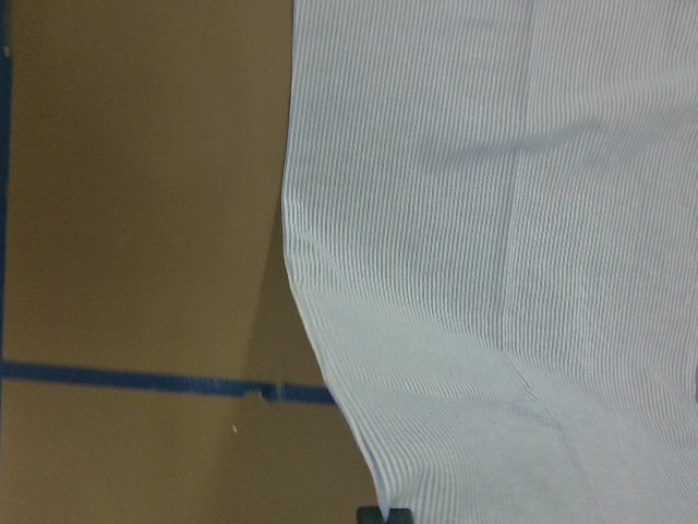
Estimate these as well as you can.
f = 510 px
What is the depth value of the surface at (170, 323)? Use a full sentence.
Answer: The surface at (170, 323) has a depth from the camera of 28.3 cm.
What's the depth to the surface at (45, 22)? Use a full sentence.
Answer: In this image, the depth of the surface at (45, 22) is roughly 25.5 cm.
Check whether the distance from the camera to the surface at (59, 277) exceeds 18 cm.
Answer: Yep.
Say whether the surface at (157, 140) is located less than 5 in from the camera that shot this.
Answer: Nope.
